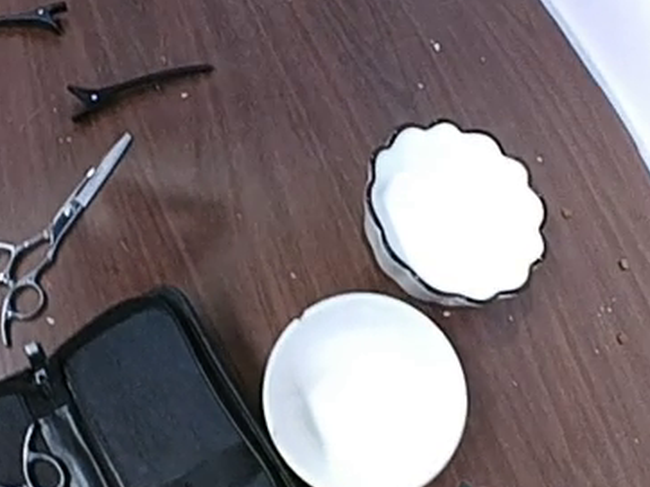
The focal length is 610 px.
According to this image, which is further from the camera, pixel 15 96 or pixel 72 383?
pixel 15 96

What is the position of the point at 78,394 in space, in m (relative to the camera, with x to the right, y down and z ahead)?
(-0.144, 0.091, 0.332)

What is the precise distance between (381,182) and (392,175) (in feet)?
0.065

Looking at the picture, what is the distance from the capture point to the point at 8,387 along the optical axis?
1.059 ft

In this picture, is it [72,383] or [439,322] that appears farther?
[439,322]

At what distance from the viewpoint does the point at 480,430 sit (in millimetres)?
399

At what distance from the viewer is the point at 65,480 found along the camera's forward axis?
1.017ft

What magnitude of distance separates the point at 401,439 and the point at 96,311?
20.0 centimetres

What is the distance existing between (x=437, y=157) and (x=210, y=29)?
0.694 feet

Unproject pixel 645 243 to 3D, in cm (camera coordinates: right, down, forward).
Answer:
(29.4, 0.4, 50.7)

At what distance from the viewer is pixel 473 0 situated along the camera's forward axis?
22.65 inches

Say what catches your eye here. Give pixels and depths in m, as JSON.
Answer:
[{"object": "open black zip case", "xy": [162, 437], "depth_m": 0.319}, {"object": "clips", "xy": [0, 18], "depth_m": 0.420}, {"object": "scalloped white bowl", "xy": [456, 211], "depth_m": 0.448}, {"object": "round white bowl", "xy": [361, 392], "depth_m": 0.324}]

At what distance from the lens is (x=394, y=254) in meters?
0.384

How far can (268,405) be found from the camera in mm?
307

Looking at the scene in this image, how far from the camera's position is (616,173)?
53.2cm

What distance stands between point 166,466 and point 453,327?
8.55 inches

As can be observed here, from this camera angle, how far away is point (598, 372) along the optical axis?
0.441 m

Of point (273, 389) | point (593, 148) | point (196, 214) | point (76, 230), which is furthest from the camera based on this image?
point (593, 148)
